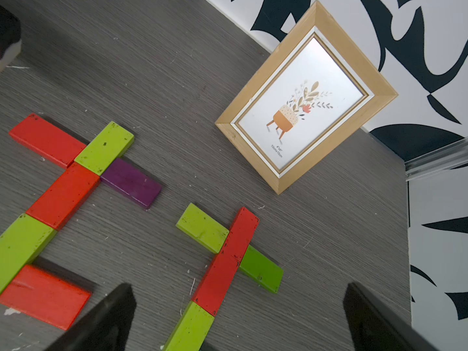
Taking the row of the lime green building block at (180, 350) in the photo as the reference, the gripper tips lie above it.
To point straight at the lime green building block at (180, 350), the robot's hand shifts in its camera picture down.
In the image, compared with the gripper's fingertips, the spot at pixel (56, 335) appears lower.
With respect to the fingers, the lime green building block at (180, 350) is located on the left.
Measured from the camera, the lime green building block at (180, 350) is 21 centimetres away.
